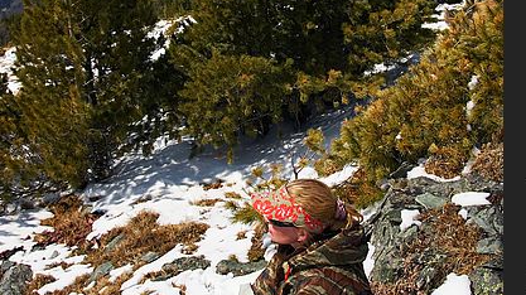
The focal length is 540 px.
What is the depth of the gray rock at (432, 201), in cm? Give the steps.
Endpoints: (415, 197), (443, 206)
Real size ≈ 33.2 cm
Apparent size = √((443 - 415)² + (206 - 197)²) = 29 px
Distance from the camera = focal length · real size / apparent size = 540 · 33.2 / 29 = 618.2 cm
